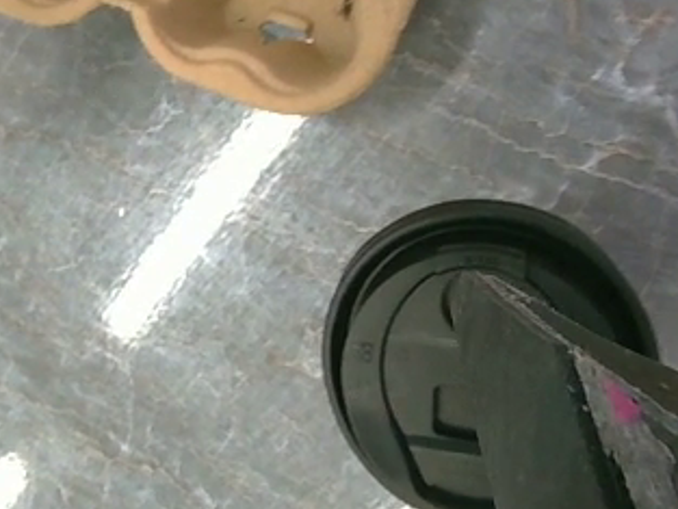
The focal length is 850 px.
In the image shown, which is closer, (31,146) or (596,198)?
(596,198)

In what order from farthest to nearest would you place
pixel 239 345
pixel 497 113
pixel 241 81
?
pixel 239 345
pixel 497 113
pixel 241 81

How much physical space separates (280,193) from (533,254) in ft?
0.483

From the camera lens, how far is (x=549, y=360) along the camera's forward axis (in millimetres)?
113

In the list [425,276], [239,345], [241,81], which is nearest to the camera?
[425,276]

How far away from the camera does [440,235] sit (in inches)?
8.91

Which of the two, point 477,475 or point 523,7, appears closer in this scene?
point 477,475

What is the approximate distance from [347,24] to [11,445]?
0.810 ft

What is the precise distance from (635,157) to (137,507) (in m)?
0.251

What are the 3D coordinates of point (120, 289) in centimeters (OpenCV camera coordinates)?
(-9.7, 1.5, 36.8)

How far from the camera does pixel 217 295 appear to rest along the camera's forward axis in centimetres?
35.6

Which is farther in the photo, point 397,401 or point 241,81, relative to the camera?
point 241,81

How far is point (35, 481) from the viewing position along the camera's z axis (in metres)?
0.389

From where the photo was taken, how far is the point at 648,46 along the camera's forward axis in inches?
11.98

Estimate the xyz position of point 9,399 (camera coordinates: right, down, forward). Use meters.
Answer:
(-0.155, 0.068, 0.389)

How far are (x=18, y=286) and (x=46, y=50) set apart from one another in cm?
11.0

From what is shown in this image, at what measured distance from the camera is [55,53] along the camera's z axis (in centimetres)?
36.4

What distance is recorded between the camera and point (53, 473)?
38.6 cm

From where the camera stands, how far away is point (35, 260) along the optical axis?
378mm

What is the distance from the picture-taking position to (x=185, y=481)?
369 millimetres

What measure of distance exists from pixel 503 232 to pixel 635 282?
4.42 inches

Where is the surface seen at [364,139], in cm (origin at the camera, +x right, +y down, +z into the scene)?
(1.0, -4.5, 33.3)

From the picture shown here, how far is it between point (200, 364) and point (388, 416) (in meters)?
0.148
